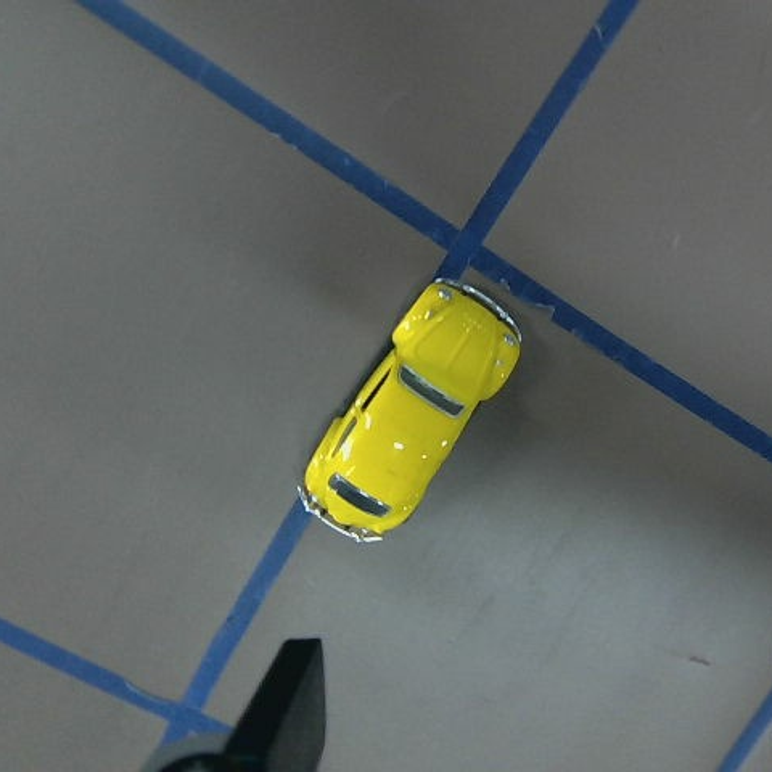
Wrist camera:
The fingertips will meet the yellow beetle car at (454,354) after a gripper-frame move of 2.5 cm to the left, 5.8 cm up and 12.0 cm forward.
